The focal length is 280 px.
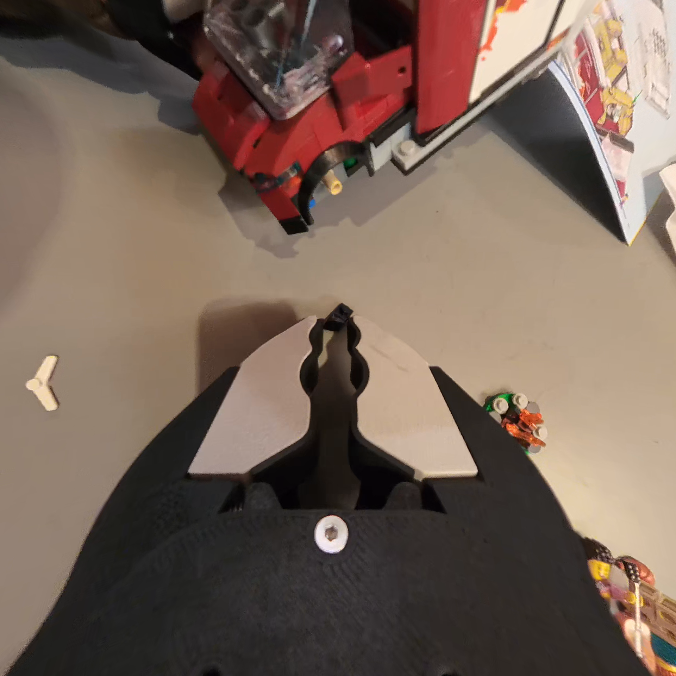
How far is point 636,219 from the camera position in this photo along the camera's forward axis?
0.584 ft

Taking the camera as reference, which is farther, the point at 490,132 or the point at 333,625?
the point at 490,132

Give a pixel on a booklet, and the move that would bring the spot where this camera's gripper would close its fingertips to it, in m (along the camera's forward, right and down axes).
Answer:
(614, 110), offset (0.013, 0.154, -0.118)

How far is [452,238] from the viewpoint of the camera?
166 mm

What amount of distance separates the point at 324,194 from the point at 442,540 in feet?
0.391

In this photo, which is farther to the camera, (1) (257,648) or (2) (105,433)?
(2) (105,433)

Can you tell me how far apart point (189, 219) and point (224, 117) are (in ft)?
0.251

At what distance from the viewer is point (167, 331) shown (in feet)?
0.453

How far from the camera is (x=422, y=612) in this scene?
41 millimetres

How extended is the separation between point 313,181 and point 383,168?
0.097 m

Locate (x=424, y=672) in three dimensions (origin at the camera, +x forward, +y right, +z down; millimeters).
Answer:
(37, 11, 43)

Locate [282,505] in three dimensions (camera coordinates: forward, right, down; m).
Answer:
(0.130, -0.025, 0.076)

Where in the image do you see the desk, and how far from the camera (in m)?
(439,274), 0.161 m

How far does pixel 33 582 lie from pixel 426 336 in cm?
20.1

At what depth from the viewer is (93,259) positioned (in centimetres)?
14.0

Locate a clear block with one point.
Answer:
(281, 55)

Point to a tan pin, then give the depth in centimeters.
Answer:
(335, 185), 10.2 centimeters

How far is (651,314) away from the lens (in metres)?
0.173

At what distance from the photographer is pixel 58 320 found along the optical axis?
13.3cm

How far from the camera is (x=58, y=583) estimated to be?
115mm

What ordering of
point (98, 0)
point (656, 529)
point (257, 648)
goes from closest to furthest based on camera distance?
point (257, 648)
point (98, 0)
point (656, 529)

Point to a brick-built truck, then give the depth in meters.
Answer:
(292, 139), 0.081 meters
